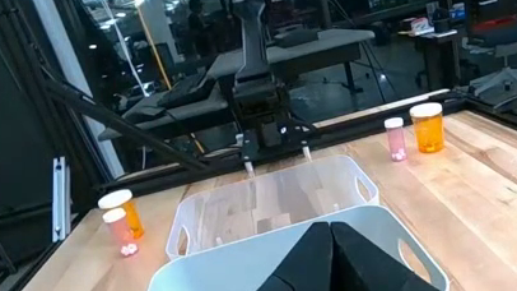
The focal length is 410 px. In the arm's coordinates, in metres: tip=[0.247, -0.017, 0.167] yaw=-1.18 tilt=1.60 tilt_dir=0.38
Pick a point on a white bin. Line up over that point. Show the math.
White bin: at (205, 282)
Spot straight below the gripper: below the picture
Gap right in the picture ≈ -0.114 m
Gap up in the picture ≈ 0.192 m
Picture right, in the arm's axes = (cos(yaw), sin(yaw)) = (cos(-1.18), sin(-1.18)) = (0.381, -0.925)
Picture up, in the arm's axes = (-sin(yaw), cos(yaw)) = (0.925, 0.381)
Move = gap right · picture right + gap up · picture up = -0.114 · (0.381, -0.925) + 0.192 · (0.925, 0.381) = (0.134, 0.179) m
Goal = tip + move = (0.247, -0.017) + (0.134, 0.179) = (0.381, 0.162) m
Distance to move = √(0.134² + 0.179²) = 0.224 m
Lined up before the move (within 0.02 m)? 0.224 ≥ 0.02, so no
